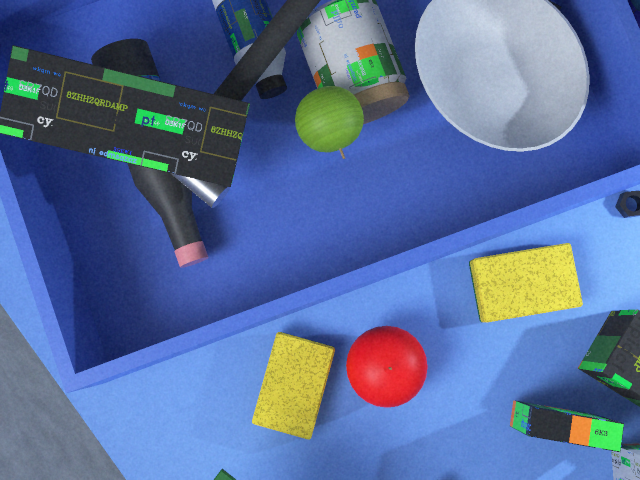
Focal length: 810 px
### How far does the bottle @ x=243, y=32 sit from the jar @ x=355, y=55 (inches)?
Estimated: 5 inches.

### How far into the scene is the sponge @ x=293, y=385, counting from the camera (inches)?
Roughly 31 inches.

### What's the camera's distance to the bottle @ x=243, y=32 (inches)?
The depth is 32 inches.

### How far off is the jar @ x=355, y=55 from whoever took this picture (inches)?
Close to 30 inches.

